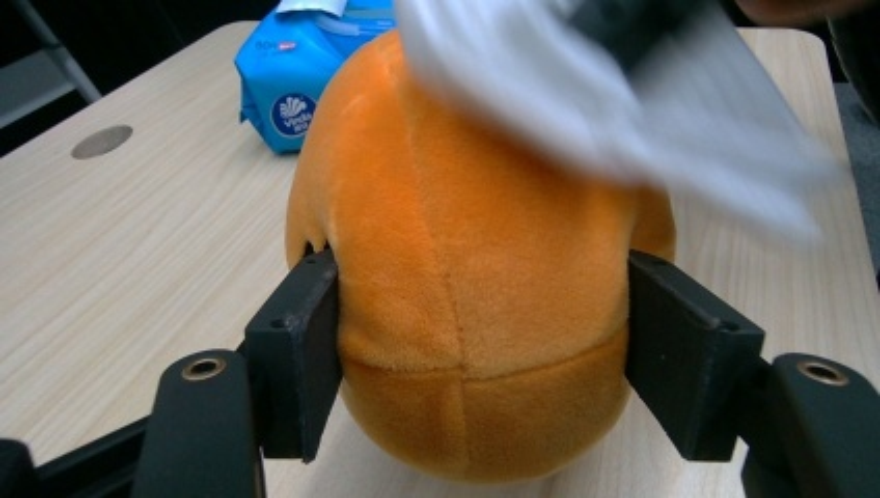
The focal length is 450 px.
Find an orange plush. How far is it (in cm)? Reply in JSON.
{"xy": [480, 241], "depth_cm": 7.6}
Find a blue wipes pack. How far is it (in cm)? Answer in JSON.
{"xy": [310, 34], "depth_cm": 28.0}
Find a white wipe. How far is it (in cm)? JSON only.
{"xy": [688, 129], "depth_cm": 8.0}
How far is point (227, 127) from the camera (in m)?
0.360
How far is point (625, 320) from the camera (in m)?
0.088
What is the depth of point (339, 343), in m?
0.085
